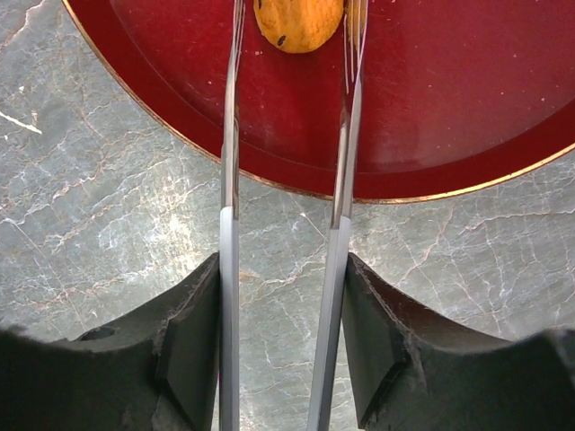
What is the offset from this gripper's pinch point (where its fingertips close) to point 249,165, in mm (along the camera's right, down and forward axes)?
(-17, -41, 35)

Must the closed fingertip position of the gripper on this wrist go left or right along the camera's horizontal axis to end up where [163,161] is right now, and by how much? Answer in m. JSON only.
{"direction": "left", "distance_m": 0.065}

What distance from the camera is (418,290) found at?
21.8cm

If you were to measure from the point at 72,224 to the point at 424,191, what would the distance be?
193 mm

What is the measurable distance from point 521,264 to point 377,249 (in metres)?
0.08

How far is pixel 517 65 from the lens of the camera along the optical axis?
18.1cm

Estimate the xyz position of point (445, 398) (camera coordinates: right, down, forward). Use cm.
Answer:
(2.3, 2.6, 5.5)

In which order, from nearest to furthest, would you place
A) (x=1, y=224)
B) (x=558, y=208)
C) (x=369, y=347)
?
(x=369, y=347)
(x=558, y=208)
(x=1, y=224)

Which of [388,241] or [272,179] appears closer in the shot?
[272,179]

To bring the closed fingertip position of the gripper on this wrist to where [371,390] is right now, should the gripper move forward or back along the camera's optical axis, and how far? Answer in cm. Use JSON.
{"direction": "back", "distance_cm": 5.7}

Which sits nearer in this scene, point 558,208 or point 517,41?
point 517,41

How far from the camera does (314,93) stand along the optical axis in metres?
0.19

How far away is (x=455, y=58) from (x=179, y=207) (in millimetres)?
160

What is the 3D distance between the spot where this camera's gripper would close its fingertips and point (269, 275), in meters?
0.07

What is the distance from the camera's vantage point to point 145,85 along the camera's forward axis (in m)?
0.18

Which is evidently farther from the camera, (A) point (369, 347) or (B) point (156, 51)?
(B) point (156, 51)

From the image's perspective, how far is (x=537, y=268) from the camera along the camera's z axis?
0.21 metres

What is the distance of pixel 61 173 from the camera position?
21.6 cm

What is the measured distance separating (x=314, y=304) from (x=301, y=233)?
1.72 inches

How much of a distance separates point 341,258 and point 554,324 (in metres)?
0.17

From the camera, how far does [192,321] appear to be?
3.50 inches

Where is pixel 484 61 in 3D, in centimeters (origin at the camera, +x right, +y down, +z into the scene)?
(9.3, -7.3, 18.2)

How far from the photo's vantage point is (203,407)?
0.10 m

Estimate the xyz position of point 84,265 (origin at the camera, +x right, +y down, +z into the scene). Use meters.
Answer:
(-0.120, 0.030, 0.229)

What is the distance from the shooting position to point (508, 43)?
179 mm

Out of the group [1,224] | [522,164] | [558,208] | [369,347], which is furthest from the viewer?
[1,224]

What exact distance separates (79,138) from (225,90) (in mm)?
87
